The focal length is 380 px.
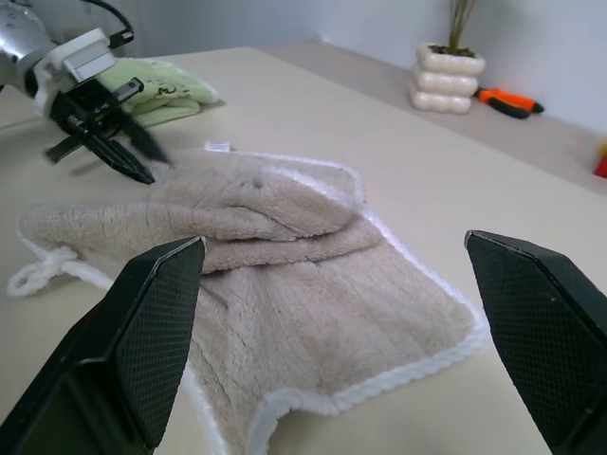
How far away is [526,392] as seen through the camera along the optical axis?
0.246 feet

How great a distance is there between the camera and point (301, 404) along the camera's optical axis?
18.2 cm

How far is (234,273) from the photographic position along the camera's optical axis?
0.241 metres

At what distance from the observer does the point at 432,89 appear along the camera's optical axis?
52.8 centimetres

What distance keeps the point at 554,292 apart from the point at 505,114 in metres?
0.587

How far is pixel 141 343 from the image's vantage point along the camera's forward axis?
6.4 cm

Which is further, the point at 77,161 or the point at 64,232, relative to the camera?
the point at 77,161

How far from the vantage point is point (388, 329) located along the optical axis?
8.70 inches

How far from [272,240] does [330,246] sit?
4.4 cm

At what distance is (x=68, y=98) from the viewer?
12.21 inches

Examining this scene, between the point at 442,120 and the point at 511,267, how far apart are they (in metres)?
0.490

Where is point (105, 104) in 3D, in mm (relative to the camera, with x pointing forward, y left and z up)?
(329, 171, 109)

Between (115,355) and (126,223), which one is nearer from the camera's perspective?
(115,355)

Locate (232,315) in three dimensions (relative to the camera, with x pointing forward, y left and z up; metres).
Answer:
(0.219, 0.039, -0.051)

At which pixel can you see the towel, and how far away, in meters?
(303, 274), 0.247 meters

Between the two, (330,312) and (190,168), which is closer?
(330,312)

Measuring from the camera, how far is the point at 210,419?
6.89 inches

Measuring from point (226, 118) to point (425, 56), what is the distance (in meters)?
0.289
